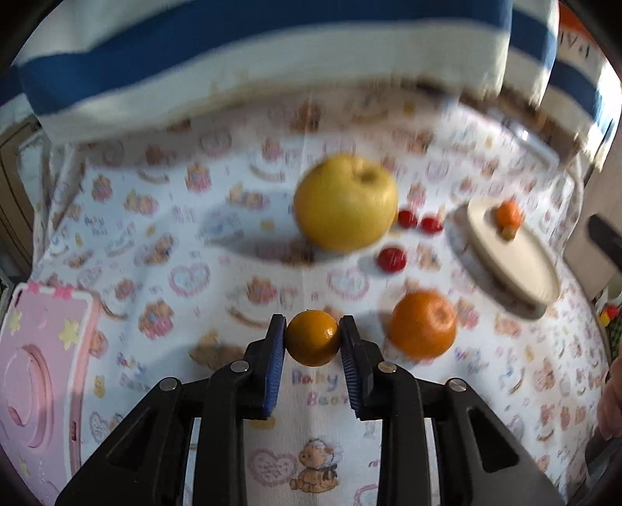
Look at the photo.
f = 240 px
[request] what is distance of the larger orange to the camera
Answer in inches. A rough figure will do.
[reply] 5
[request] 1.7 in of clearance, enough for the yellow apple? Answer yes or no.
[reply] no
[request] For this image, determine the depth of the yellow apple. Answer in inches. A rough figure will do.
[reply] 7
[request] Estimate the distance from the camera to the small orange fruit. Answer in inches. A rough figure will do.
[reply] 4
